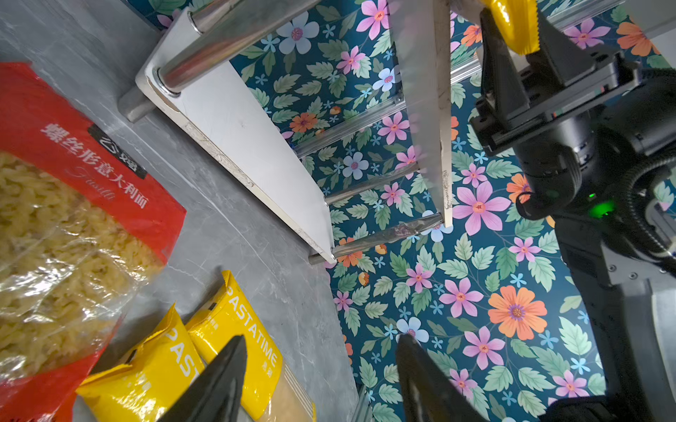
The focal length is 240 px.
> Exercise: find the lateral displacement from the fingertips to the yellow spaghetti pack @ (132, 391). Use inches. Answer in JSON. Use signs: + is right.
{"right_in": -5.5}
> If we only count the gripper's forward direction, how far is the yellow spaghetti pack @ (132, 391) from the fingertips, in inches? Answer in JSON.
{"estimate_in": 1.6}
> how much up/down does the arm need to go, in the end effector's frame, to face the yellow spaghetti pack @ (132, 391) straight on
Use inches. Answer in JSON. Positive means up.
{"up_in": -4.0}
